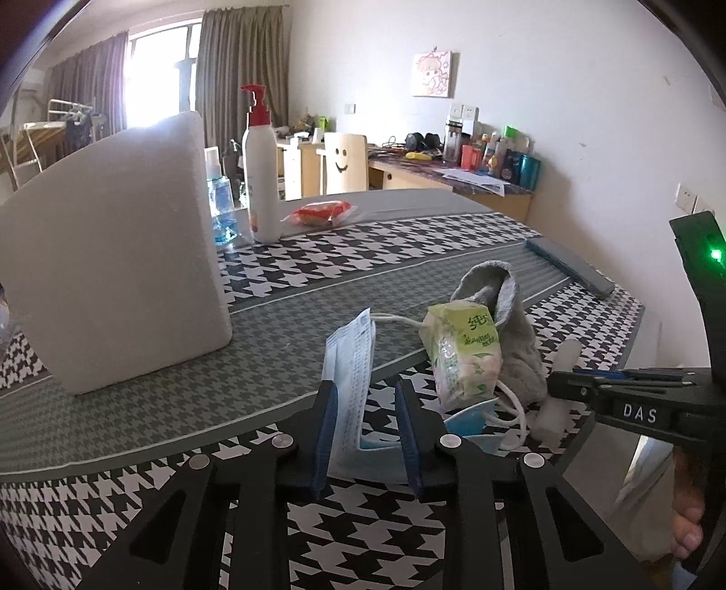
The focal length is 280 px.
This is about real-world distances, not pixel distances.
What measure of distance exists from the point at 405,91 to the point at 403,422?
74.60 inches

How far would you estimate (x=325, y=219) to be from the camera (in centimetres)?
35.7

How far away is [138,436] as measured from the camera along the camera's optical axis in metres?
0.121

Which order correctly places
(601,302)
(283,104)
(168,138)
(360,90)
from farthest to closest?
1. (283,104)
2. (360,90)
3. (601,302)
4. (168,138)

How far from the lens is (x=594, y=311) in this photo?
0.266 m

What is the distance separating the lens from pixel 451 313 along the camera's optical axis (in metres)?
0.173

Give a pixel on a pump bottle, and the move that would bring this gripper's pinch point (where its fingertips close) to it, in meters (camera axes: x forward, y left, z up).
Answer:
[261, 168], offset (0.135, 0.116, 0.200)

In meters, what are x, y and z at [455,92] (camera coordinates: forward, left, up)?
(1.055, -0.471, 1.172)

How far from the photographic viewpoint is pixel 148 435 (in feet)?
0.406

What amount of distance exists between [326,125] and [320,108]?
11.93 inches

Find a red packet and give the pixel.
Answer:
[322, 213]

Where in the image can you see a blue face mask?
(351, 345)

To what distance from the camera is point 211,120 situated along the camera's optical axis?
237.0 centimetres

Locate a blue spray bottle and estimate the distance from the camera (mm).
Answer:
(220, 204), 295 mm

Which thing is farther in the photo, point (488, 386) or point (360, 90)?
point (360, 90)

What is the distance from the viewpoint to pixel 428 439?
7.9cm

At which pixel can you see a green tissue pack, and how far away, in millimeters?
[463, 358], 150 millimeters

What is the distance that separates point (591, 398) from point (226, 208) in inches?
16.10

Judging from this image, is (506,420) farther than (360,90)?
No

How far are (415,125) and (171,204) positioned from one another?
5.631ft

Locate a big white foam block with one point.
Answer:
[113,263]

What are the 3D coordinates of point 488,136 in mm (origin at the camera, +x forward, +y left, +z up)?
(1000, -567, 826)

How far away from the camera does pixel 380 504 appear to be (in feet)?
0.379
